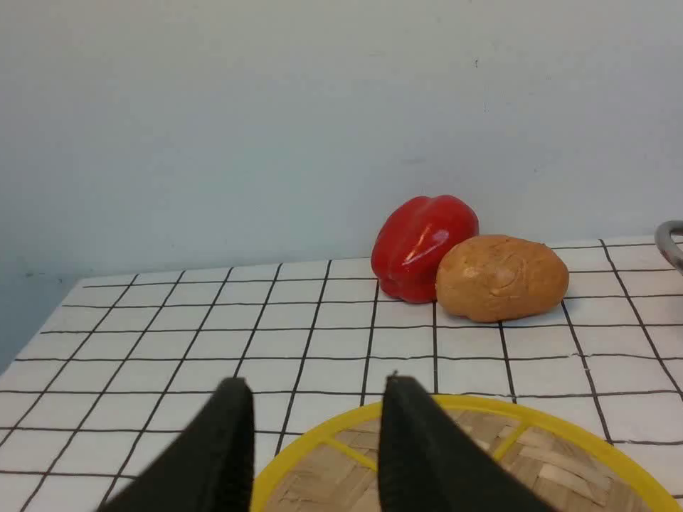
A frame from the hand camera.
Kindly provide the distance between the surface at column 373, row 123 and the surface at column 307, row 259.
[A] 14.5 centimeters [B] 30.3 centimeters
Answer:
A
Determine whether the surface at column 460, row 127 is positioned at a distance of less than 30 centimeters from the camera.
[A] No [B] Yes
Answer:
A
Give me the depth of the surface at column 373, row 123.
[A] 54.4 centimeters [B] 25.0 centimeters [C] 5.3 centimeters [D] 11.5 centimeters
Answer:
A
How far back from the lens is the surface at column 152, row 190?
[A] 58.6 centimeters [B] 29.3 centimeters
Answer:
A
